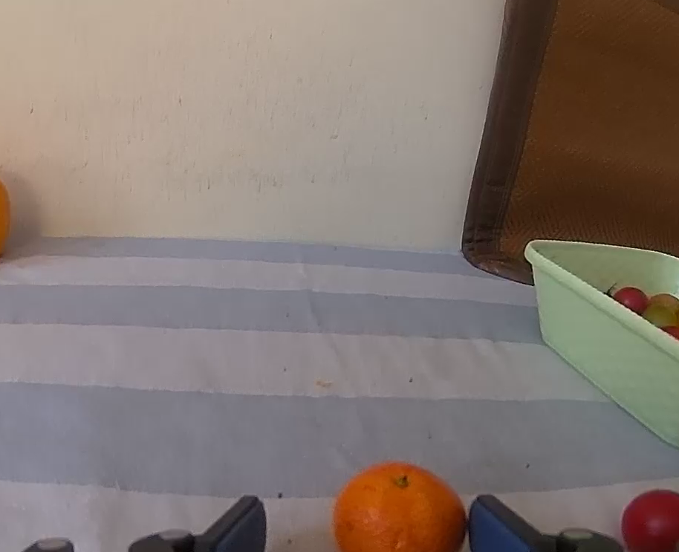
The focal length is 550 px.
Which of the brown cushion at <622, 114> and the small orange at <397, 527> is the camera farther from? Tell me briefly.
That would be the brown cushion.
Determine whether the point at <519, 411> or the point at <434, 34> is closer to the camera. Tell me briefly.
I'd say the point at <519, 411>.
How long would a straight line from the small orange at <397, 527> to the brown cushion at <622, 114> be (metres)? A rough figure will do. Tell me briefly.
0.46 meters
